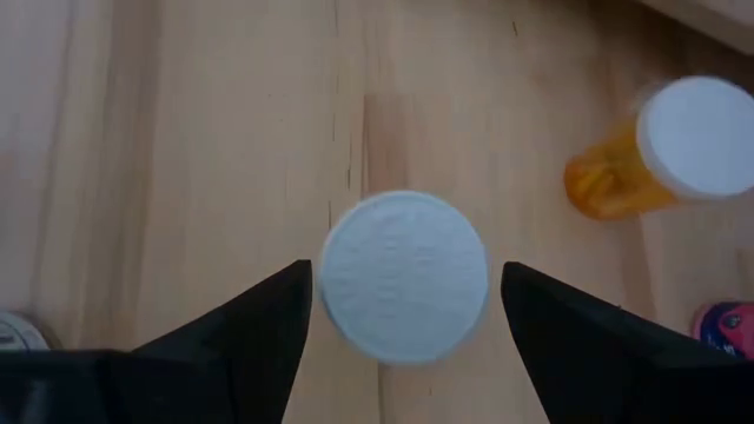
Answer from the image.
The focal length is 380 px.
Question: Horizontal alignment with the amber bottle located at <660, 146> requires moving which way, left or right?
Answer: right

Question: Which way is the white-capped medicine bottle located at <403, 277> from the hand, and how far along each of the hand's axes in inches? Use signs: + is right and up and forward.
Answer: [-0.2, 0.3, -0.5]

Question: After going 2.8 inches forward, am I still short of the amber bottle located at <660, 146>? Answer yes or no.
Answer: No

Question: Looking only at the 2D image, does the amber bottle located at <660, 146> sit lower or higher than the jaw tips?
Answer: Higher

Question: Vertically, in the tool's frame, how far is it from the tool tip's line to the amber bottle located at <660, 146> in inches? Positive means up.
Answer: 1.3

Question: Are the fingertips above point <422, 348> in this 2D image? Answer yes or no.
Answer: Yes

